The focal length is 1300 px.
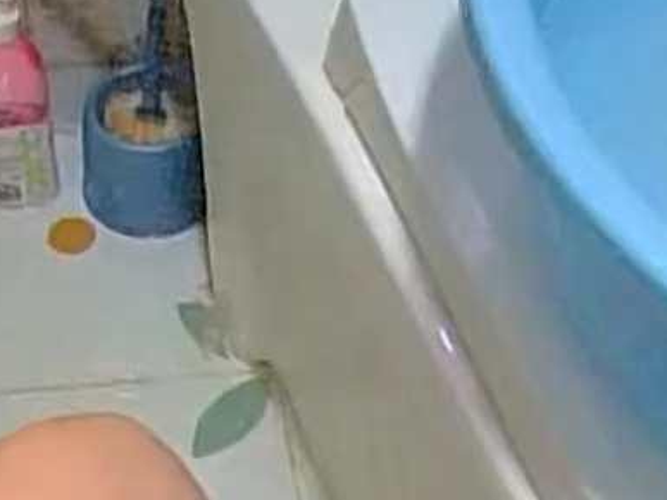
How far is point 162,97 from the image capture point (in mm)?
1039

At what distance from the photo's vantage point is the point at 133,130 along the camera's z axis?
3.483 feet

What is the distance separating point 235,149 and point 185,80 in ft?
0.228

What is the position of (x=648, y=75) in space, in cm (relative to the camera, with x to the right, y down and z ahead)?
(12.2, -7.0, 53.4)

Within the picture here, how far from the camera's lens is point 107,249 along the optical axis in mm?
1074

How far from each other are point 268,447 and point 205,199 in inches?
8.27

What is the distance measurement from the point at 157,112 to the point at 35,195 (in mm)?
130

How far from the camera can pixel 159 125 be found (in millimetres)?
1054

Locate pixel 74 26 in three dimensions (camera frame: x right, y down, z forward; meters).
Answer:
(-0.208, -0.180, 1.028)

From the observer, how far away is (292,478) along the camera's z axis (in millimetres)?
963

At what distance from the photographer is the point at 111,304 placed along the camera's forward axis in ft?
3.434

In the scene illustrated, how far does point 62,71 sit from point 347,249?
28.3 cm

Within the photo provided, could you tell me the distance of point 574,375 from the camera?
530mm

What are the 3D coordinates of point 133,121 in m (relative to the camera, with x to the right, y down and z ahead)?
(-0.165, -0.106, 1.060)

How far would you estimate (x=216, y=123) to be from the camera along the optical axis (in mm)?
1017

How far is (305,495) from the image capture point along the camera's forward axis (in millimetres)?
959
